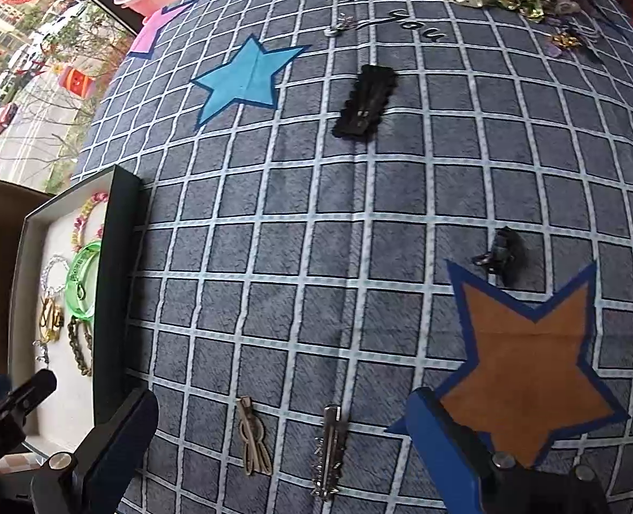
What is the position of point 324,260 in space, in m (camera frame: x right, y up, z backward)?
(0.005, -0.002, -0.209)

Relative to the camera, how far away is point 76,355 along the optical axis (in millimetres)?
249

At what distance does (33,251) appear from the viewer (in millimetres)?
319

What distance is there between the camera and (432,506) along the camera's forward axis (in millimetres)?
146

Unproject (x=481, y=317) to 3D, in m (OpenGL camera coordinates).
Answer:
(0.096, -0.031, -0.172)

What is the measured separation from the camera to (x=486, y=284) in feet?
0.579

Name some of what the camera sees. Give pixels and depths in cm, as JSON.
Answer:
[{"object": "tray", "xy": [111, 301], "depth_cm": 23.7}, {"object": "black clip", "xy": [364, 102], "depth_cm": 23.1}, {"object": "silver hair clip", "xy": [329, 451], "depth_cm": 17.0}, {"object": "beige hair clip", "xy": [254, 443], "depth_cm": 18.7}]

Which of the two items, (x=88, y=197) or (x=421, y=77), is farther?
(x=88, y=197)

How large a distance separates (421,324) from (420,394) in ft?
0.277

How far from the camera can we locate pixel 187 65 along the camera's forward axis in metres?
0.329

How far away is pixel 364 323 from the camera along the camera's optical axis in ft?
0.625

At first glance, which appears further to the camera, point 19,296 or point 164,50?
point 164,50

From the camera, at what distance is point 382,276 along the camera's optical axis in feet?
0.642

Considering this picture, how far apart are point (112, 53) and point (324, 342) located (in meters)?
1.446

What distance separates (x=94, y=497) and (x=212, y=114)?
1.006 feet

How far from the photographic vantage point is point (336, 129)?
0.227 meters

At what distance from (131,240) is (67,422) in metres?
0.210

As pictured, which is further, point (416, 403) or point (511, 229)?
point (511, 229)
